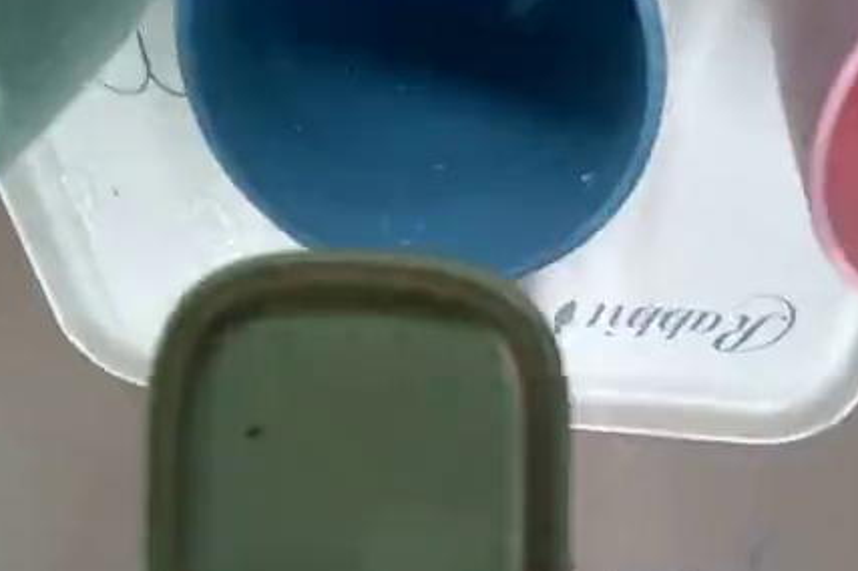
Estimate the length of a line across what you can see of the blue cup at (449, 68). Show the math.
Actual size ≈ 7.6 cm
Edge pixels: (183, 68), (666, 68)
Apparent size = 666 - 183 = 483 px
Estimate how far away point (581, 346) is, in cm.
29.5
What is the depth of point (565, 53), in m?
0.187
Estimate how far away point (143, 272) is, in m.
0.292
